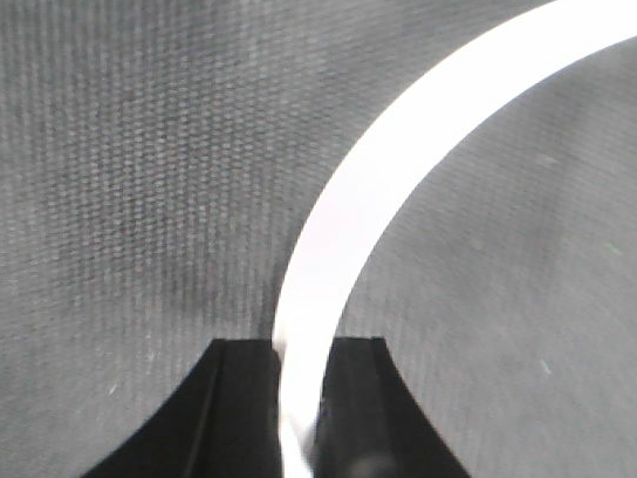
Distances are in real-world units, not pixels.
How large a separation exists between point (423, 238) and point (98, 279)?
0.081 m

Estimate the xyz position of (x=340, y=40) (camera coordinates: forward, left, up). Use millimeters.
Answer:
(120, -5, 41)

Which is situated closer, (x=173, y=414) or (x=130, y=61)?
(x=173, y=414)

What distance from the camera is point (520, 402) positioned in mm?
153

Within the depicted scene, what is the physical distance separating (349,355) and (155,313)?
0.203ft

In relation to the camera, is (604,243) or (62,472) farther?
(62,472)

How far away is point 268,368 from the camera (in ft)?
0.338

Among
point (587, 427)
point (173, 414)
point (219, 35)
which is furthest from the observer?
point (587, 427)

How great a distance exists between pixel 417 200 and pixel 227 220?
44mm

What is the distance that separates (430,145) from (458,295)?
0.043m

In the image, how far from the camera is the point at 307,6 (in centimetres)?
11.9

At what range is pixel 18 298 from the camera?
0.481ft

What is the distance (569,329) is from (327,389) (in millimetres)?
77

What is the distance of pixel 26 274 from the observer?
145mm

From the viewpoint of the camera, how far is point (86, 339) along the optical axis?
0.150 meters

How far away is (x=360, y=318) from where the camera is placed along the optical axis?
14.3cm

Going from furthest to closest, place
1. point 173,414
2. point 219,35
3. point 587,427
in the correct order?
point 587,427, point 219,35, point 173,414

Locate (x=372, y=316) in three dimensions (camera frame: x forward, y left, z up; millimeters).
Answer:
(142, -13, -19)

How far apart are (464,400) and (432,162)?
0.220ft

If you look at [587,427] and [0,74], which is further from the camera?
[587,427]

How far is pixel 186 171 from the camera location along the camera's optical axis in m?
0.132

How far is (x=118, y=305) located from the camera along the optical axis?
0.146 metres

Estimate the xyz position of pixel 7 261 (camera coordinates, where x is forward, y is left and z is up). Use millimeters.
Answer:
(144, 78, -6)
